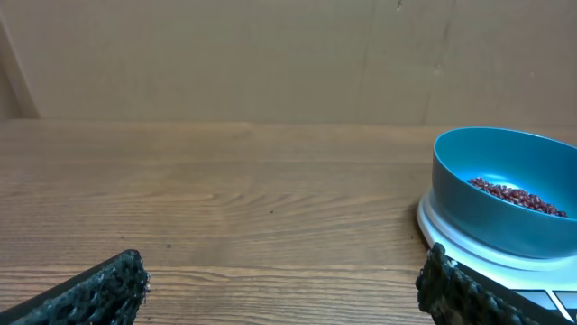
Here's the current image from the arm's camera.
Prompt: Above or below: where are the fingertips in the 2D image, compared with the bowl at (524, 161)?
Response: The fingertips appear below the bowl at (524, 161) in the 2D image.

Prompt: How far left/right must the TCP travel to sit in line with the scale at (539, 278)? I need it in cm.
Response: 23.0 centimetres right, approximately.

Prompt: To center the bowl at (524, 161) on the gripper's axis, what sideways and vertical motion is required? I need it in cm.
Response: Move the gripper 27.9 centimetres right and 7.6 centimetres down.

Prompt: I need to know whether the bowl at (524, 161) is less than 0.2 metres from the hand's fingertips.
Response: Nope.

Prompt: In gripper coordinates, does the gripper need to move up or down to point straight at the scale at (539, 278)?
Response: The gripper should go down.

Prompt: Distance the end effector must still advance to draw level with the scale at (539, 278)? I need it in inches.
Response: 4.8 inches along the approach axis.

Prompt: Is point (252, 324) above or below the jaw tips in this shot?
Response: In the shot, point (252, 324) is below the jaw tips.

